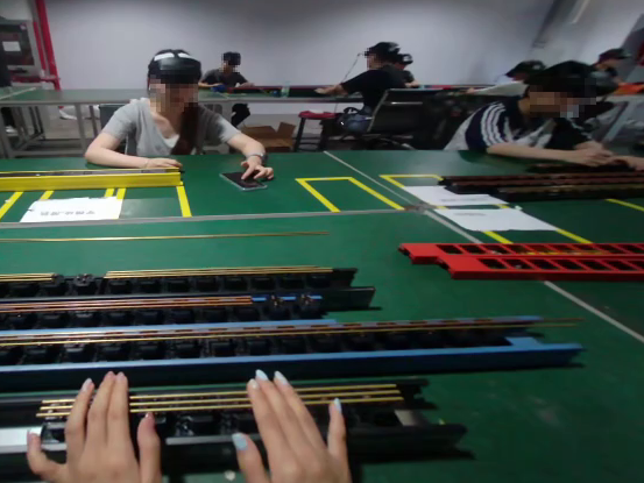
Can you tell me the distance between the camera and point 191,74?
41.77 inches

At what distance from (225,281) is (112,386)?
0.252 meters

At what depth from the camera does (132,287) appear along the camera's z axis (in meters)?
0.500

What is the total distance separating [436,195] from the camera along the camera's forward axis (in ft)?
3.990

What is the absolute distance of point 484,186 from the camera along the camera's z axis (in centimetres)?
130.0

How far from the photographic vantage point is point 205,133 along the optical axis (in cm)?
137.1

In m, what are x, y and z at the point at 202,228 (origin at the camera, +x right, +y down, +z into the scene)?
(-0.260, -0.033, 0.798)

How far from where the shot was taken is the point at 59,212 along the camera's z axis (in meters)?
0.745

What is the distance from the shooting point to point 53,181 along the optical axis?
2.620 feet

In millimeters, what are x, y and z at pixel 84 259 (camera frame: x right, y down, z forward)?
(-436, 59, 606)

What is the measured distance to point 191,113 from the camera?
122.6cm

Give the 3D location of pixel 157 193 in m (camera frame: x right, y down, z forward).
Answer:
(-0.441, -0.169, 0.926)

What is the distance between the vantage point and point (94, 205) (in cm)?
80.5

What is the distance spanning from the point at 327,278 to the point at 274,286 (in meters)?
0.087
